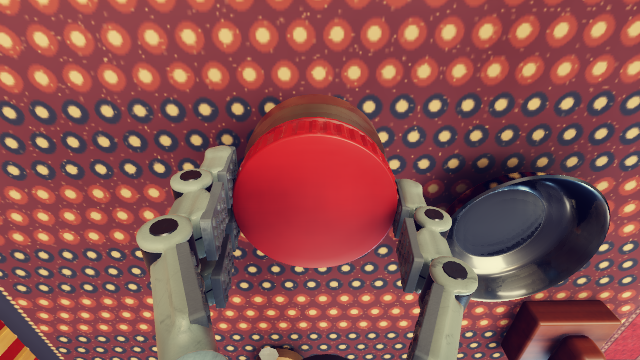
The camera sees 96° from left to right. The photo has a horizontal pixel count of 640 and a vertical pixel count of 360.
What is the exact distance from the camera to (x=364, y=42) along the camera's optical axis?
0.194 metres

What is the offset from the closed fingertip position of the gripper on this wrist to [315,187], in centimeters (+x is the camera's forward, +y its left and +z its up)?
(-1.8, 0.0, 0.5)

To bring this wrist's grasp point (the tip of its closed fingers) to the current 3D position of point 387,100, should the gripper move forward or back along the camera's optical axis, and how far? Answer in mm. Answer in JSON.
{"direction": "forward", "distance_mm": 69}

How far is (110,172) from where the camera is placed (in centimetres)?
24.5

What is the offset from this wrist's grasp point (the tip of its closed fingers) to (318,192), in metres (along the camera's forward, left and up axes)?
(-0.017, -0.001, 0.003)

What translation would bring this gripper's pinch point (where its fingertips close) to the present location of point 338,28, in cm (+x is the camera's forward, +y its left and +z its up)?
(4.4, -1.4, 10.7)

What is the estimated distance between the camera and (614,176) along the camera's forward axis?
248 millimetres

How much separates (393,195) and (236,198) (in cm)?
7.0

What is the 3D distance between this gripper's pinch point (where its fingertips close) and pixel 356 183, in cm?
2.7

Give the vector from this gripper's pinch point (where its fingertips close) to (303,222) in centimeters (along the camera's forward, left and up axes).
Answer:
(-0.9, 0.6, -1.2)

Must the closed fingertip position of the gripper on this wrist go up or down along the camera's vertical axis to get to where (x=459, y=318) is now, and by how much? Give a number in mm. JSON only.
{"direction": "down", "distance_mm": 33}

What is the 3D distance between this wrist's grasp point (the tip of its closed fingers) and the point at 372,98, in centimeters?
10.4

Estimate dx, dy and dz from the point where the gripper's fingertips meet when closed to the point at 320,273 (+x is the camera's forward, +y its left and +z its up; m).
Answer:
(0.163, -0.003, -0.091)

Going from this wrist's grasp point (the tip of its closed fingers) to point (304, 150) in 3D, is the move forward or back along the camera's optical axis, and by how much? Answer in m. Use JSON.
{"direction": "back", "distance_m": 0.028}

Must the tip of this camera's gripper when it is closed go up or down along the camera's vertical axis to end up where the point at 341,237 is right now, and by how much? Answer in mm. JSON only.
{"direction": "down", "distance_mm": 20}

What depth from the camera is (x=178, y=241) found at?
0.271 ft

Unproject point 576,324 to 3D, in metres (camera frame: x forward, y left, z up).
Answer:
(0.308, -0.270, -0.152)

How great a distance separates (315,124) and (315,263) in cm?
7.3

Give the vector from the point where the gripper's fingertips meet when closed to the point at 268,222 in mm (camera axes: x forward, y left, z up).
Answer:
(-9, 22, -12)

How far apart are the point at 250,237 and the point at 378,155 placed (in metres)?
0.072
